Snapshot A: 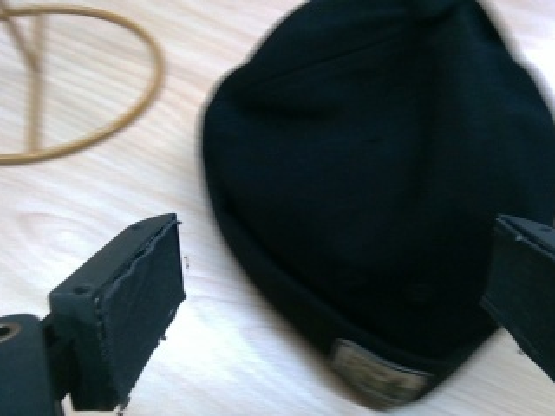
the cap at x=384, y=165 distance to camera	140 mm
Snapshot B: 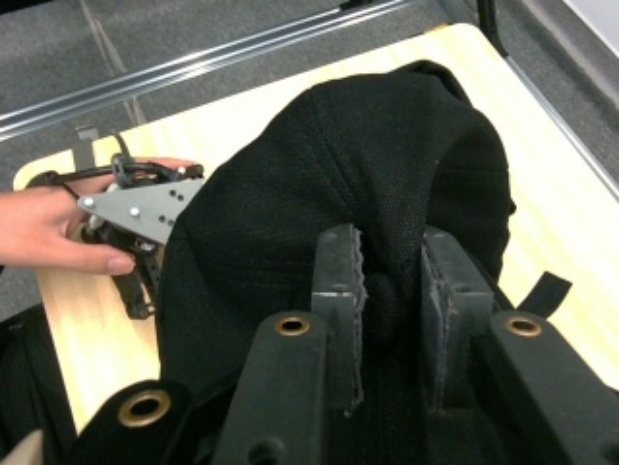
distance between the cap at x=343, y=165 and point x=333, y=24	1432 mm
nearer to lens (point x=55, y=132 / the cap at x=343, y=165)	the cap at x=343, y=165
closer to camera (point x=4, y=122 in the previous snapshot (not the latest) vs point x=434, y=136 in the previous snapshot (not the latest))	point x=434, y=136 in the previous snapshot (not the latest)
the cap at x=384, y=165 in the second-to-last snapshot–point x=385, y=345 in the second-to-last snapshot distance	68 mm
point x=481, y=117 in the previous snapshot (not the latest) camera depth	127 mm
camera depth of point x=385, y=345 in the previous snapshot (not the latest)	140 mm
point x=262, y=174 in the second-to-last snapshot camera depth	158 mm
